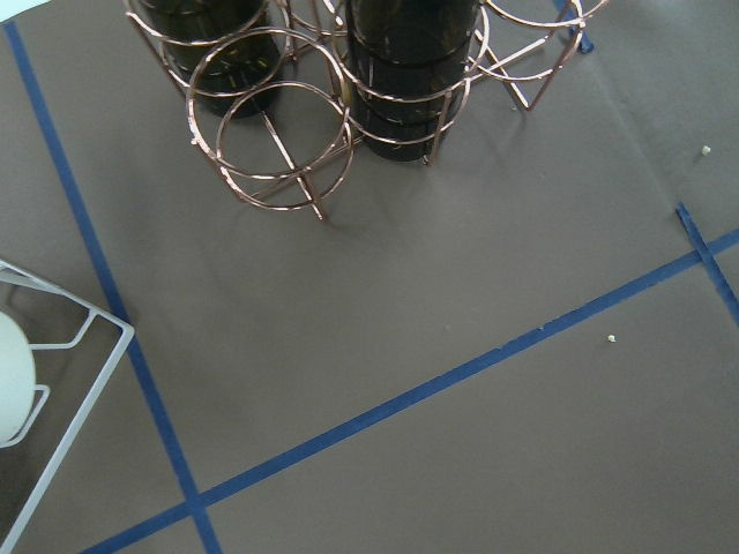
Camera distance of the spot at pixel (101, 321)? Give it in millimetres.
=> About 381 millimeters.
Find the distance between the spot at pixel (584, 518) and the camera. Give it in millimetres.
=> About 363 millimeters.
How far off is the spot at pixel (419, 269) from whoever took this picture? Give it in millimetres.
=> About 388 millimeters.
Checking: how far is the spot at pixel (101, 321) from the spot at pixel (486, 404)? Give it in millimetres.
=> About 278 millimeters.
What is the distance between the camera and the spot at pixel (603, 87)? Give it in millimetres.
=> About 410 millimeters.
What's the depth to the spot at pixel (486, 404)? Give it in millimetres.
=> About 374 millimeters.
